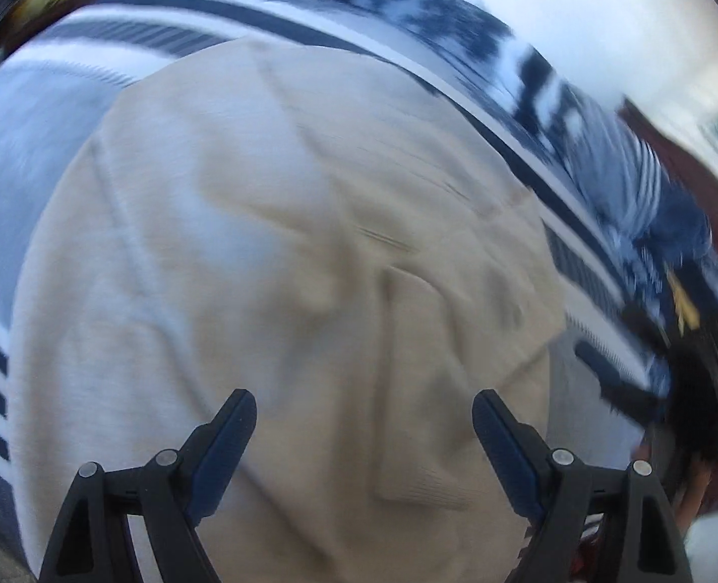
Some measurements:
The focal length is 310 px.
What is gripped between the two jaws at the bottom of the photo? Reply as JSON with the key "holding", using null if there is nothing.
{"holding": null}

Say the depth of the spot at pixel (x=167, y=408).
12.4 cm.

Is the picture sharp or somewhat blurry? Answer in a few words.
Somewhat blurry

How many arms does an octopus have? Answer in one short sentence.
An octopus has eight arms.

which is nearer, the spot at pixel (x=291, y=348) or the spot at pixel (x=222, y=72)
The spot at pixel (x=291, y=348).

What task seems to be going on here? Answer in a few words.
Probably folding clothes

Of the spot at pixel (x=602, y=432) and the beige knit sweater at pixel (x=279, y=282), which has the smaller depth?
The beige knit sweater at pixel (x=279, y=282).

